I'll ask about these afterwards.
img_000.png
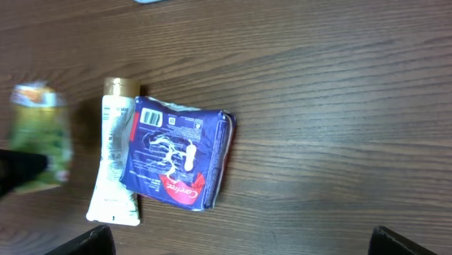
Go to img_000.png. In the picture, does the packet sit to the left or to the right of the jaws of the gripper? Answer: left
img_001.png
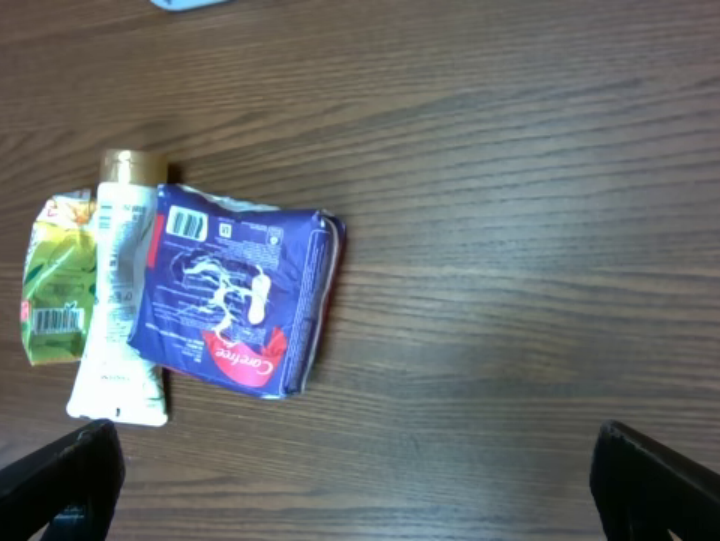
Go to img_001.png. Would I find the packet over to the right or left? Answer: left
